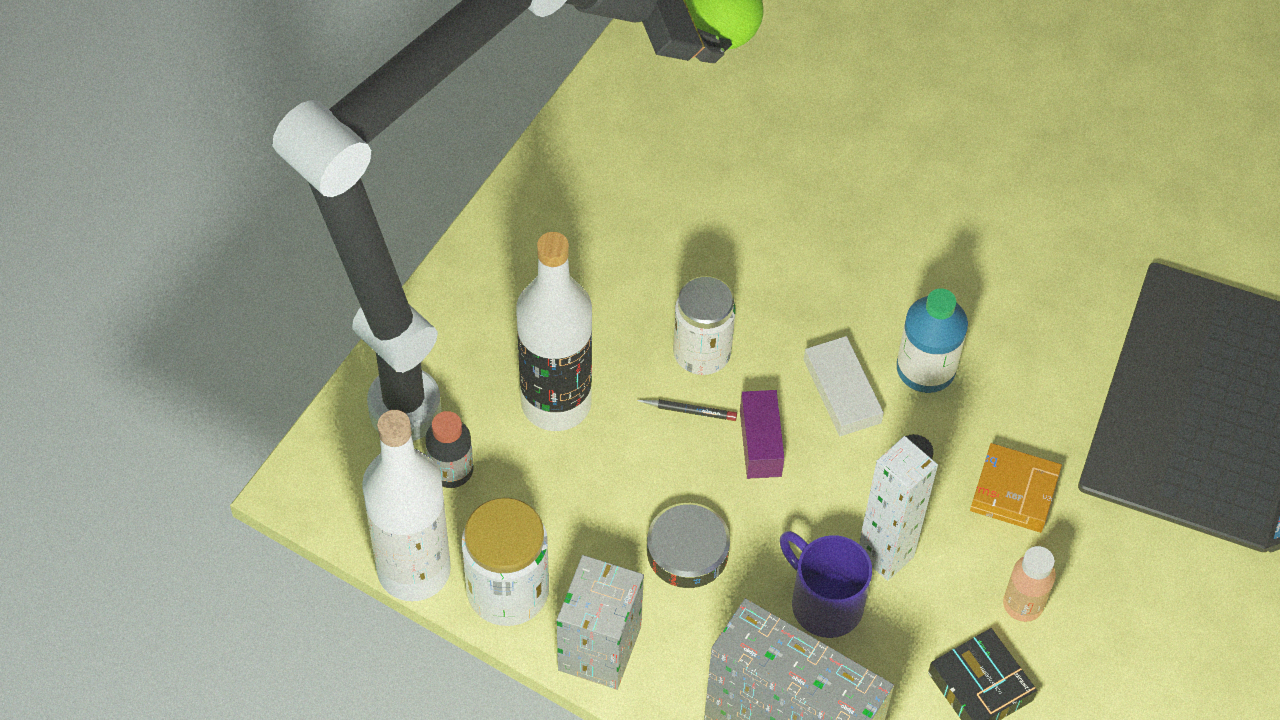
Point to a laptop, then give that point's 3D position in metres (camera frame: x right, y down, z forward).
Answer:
(1195, 411), at (0.593, 0.055, 2.610)

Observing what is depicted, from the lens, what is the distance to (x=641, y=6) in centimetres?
241.3

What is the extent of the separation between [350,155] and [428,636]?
4.026 ft

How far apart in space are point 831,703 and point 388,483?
0.465 meters

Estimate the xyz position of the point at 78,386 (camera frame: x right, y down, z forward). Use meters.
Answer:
(-0.780, 0.037, 3.396)

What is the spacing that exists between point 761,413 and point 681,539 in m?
0.169

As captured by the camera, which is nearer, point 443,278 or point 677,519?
point 677,519

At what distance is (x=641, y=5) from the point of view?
2412mm

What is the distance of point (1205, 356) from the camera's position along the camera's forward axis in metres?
2.644

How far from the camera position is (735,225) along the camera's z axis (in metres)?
2.736

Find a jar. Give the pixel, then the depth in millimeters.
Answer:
(506, 561), 2370 millimeters

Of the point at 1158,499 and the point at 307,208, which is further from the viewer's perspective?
the point at 307,208

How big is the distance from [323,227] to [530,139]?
32.33 inches

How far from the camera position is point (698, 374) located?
2.629m

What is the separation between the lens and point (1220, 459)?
2579mm

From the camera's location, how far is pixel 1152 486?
2.562 meters

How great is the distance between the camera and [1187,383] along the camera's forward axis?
2.628 m

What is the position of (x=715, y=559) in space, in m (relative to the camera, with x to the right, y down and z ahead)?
(0.077, 0.203, 2.484)
